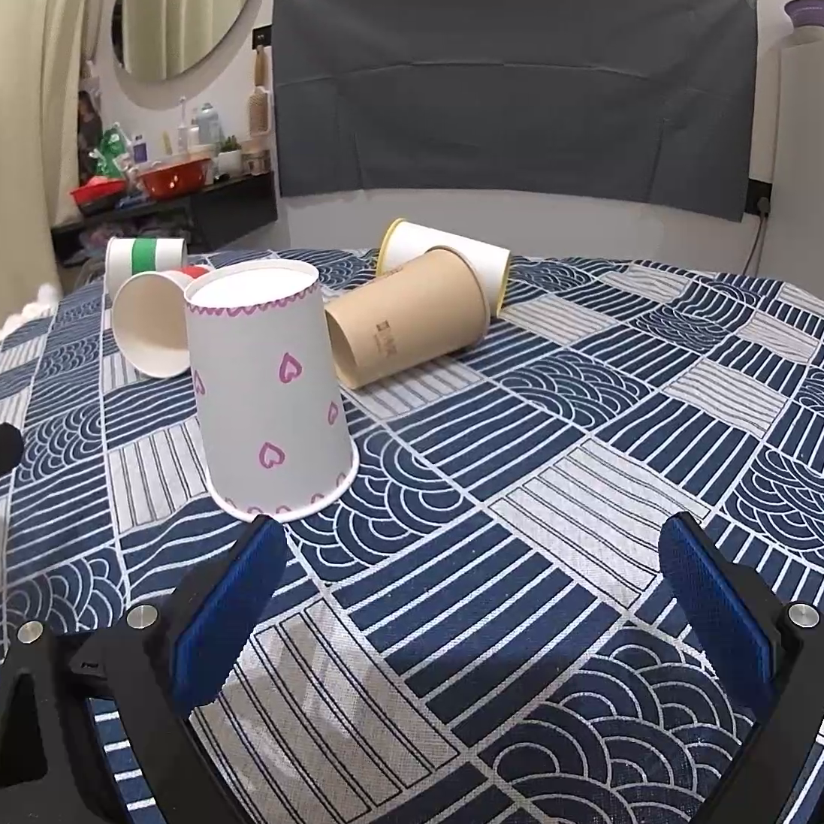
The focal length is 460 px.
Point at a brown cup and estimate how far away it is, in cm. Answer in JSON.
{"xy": [428, 308], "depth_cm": 25.4}
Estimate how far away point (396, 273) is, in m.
0.260
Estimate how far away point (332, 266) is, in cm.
47.4
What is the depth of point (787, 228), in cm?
81.0
